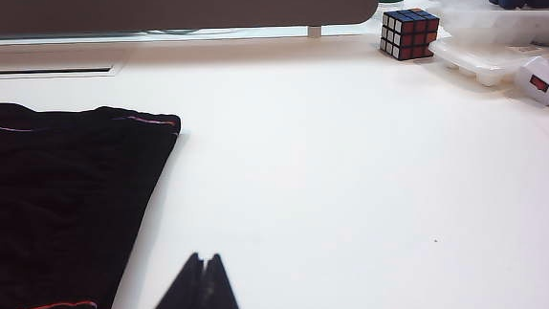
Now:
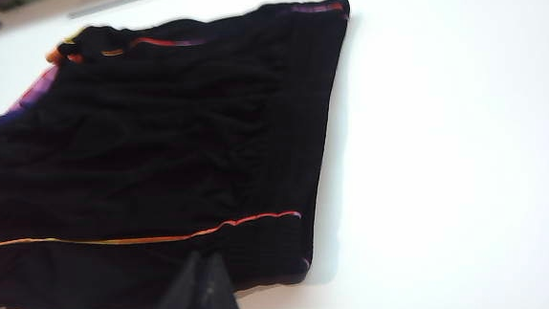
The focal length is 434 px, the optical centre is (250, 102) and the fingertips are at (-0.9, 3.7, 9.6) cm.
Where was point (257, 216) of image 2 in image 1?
[50, 306]
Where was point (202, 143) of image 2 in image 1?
[5, 231]
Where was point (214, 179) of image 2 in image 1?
[11, 268]
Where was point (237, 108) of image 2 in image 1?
[53, 200]
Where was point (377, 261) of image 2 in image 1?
out of view
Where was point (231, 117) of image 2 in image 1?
[45, 208]
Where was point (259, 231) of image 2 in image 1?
out of view
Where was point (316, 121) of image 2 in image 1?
[130, 221]
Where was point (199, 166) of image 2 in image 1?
out of view
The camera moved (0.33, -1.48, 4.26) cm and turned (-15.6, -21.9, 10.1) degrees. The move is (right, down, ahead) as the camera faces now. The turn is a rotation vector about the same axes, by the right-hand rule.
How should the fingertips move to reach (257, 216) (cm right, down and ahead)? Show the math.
In image 1: (50, 306)
Lens distortion: small
Corrected for the turn = (50, 306) rotated by (15.6, 21.9, -10.1) degrees = (259, 178)
Parallax in y = 178 - 216 = -38 px
Pixels from centre = 178 - 102 = 76 px
Depth = (focal length · move down - pixels from centre · move ahead) / parallax = (434 · (-1.48) - 76 · 4.26) / (-38) = (-642.32 - 323.76) / (-38) = -966.08 / (-38) = 25.4 cm
Right of the camera = (x - centre x) · depth / focal length = (257 - 250) · 25.4 / 434 = 0.4 cm
Down from the camera = (y - centre y) · depth / focal length = (216 - 102) · 25.4 / 434 = 6.7 cm
Offset = (right, down, depth) - fingertips = (0.4, 6.7, 25.4) - (-0.9, 3.7, 9.6) = (1.3, 3.0, 15.8) cm
Between the fingers? no
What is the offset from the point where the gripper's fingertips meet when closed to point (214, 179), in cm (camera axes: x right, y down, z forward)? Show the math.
In image 1: (11, 268)
Lens distortion: small
Corrected for the turn = (11, 268) rotated by (15.6, 21.9, -10.1) degrees = (222, 151)
Parallax in y = 151 - 179 = -28 px
Pixels from centre = 151 - 102 = 49 px
Depth = (focal length · move down - pixels from centre · move ahead) / parallax = (434 · (-1.48) - 49 · 4.26) / (-28) = (-642.32 - 208.74) / (-28) = -851.06 / (-28) = 30.4 cm
Right of the camera = (x - centre x) · depth / focal length = (214 - 250) · 30.4 / 434 = -2.5 cm
Down from the camera = (y - centre y) · depth / focal length = (179 - 102) · 30.4 / 434 = 5.4 cm
Offset = (right, down, depth) - fingertips = (-2.5, 5.4, 30.4) - (-0.9, 3.7, 9.6) = (-1.6, 1.7, 20.8) cm
Between the fingers? no
